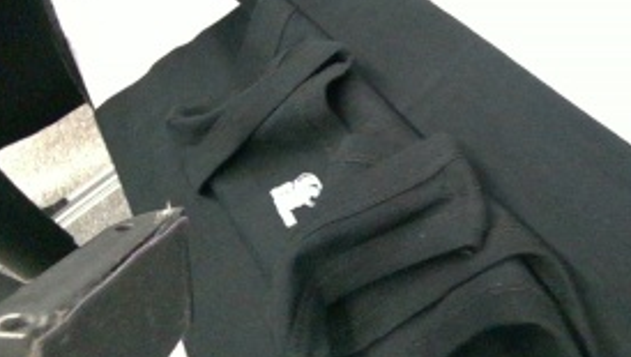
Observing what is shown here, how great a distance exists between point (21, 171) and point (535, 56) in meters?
1.620

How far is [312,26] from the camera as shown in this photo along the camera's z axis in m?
0.298

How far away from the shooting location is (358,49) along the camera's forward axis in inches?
11.46

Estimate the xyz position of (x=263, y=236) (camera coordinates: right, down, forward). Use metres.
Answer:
(-0.024, 0.028, 0.245)

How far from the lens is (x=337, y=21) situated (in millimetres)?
310

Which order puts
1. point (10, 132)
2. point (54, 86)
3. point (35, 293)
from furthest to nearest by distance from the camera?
point (10, 132) → point (54, 86) → point (35, 293)

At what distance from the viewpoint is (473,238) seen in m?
0.181

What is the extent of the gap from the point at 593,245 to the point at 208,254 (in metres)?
0.180

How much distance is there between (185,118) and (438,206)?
0.467 ft

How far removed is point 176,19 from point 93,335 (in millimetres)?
362

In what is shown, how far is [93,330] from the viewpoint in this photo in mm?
67

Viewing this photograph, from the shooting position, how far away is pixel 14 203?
0.516 meters

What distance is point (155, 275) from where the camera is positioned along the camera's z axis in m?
0.082

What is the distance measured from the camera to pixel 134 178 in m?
0.319

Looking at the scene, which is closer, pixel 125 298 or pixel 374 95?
pixel 125 298

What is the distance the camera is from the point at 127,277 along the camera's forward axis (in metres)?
0.074

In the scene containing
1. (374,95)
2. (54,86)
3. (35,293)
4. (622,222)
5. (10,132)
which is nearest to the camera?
(35,293)

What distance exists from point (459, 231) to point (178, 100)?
22.2 cm

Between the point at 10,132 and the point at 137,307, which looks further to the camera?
the point at 10,132

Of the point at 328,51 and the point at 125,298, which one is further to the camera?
the point at 328,51

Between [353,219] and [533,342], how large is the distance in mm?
80

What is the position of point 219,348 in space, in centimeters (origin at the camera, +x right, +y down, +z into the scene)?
(-4.2, 7.7, 23.1)

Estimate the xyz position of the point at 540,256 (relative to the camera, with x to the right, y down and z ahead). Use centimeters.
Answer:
(8.3, 2.9, 17.4)
